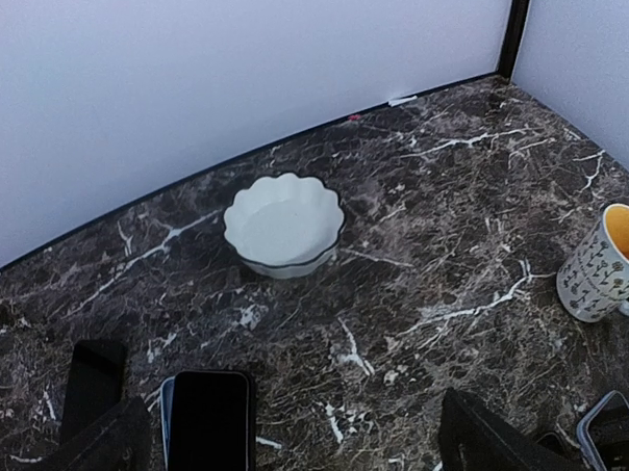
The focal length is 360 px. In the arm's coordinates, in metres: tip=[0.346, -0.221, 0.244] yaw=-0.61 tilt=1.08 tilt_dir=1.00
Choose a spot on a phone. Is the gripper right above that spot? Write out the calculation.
Phone: pixel (214, 414)
Going straight down, the gripper lands at: (310, 452)
Gap right in the image ≈ -0.085 m
Gap up in the image ≈ 0.032 m
Image right, in the arm's axes = (cos(yaw), sin(yaw)) = (cos(-0.61), sin(-0.61)) = (0.820, -0.573)
Image up, in the arm's axes = (-sin(yaw), cos(yaw)) = (0.573, 0.820)
Move = gap right × image right + gap up × image up = -0.085 × (0.820, -0.573) + 0.032 × (0.573, 0.820) = (-0.051, 0.075) m
Target = tip + move = (0.346, -0.221) + (-0.051, 0.075) = (0.295, -0.146) m
Distance to move = √((-0.051)² + 0.075²) = 0.091 m
Lined up (within 0.02 m)? 0.091 ≥ 0.02, so no
